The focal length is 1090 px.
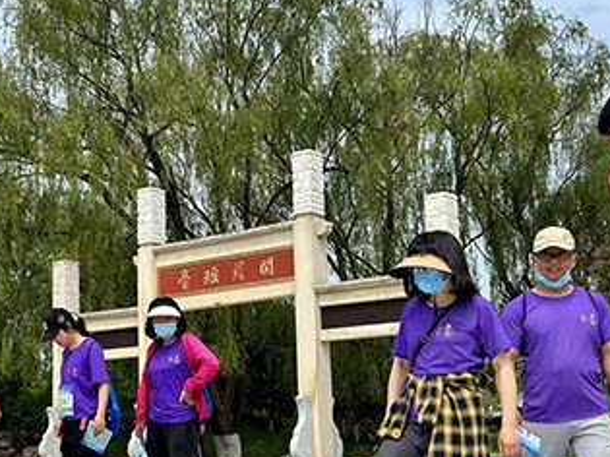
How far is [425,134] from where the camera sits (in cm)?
2139

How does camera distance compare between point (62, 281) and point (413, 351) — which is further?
point (62, 281)

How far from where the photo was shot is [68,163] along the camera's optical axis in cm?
2027

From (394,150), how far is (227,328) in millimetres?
4642

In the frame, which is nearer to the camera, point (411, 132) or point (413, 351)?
point (413, 351)

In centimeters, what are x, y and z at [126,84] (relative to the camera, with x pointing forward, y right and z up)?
(2204, -361, 294)

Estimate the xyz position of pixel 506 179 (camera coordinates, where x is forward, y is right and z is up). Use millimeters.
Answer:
(22354, 3937, 967)

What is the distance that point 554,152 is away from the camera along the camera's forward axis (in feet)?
76.8

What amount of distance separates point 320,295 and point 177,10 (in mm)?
7489

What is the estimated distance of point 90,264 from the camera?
21.2 metres

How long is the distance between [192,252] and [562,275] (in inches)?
563

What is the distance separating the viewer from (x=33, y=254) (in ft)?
70.0

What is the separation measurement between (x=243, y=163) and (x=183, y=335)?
47.2ft

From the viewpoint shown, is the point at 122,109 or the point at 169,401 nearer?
the point at 169,401

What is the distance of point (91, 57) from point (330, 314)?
25.6 ft

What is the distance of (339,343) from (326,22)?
21.4ft

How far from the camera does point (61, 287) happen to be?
815 inches

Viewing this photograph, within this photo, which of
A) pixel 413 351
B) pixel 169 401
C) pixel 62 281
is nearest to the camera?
pixel 413 351

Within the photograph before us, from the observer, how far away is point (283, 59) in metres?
22.4

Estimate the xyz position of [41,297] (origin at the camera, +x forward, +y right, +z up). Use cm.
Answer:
(2149, -527, -137)

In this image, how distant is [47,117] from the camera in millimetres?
21370

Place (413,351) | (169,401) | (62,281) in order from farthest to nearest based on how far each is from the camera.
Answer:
(62,281) → (169,401) → (413,351)

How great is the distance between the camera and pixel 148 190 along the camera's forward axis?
20.0 metres
